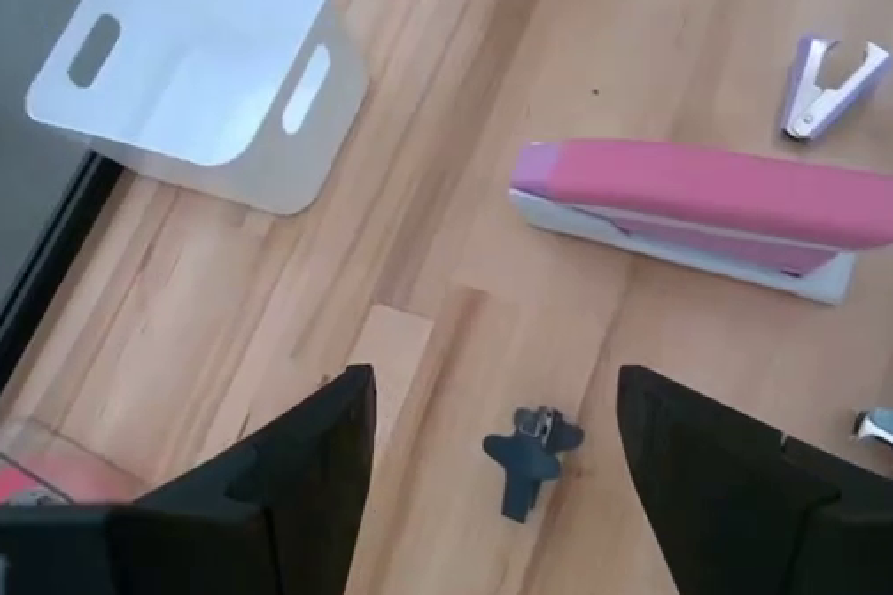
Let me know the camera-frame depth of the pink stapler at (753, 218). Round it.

Around 24cm.

